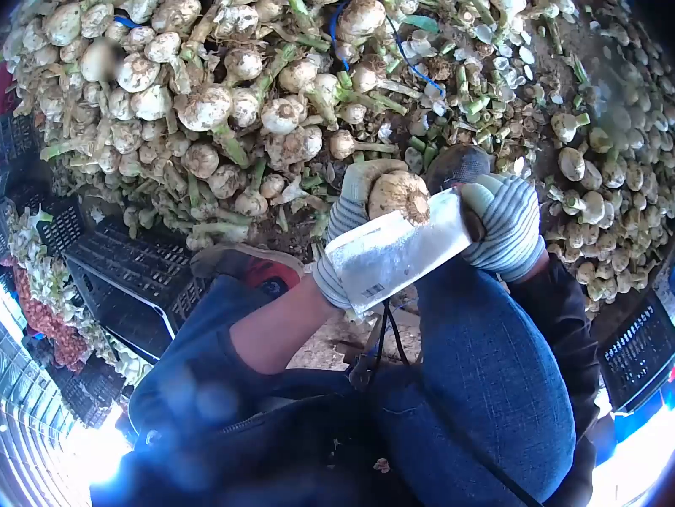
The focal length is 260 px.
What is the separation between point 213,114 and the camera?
0.754ft

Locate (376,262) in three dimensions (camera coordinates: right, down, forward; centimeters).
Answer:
(2.6, 0.6, 17.4)

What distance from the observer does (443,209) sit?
199mm

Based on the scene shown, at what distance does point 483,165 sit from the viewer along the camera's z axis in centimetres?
33.0

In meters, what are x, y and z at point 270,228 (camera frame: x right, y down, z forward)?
(-0.151, -0.056, 0.569)

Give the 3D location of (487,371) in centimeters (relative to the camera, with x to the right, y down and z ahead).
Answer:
(11.5, 8.7, 15.7)

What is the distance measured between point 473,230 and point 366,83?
0.264 m

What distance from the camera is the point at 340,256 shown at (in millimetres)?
164

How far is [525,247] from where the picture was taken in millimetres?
203

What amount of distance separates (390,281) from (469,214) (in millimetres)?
103

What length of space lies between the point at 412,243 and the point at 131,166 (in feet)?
1.531

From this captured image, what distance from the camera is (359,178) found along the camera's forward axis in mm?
190

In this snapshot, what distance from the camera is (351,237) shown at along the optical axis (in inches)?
6.60

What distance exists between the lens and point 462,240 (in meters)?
0.208

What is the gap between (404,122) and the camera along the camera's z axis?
0.380 meters
